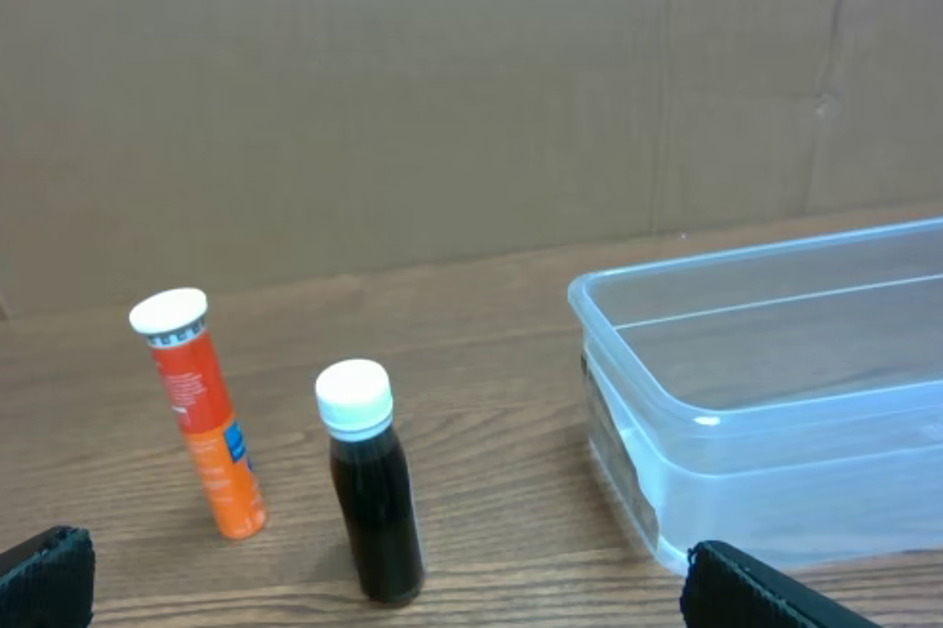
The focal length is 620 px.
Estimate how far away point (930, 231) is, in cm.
31.3
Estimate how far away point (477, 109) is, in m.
0.556
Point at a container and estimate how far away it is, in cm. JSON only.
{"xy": [789, 358], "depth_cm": 35.8}
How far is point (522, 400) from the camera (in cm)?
40.5
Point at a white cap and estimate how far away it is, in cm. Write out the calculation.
Pixel: (353, 383)
Edges: (348, 360), (361, 440)
Size in pixels = √((361 - 348)² + (440 - 360)²) = 81 px
Physical size ≈ 3.4 cm
Distance from the camera = focal length × physical size / size in pixels = 620 × 3.4 / 81 = 26.0 cm
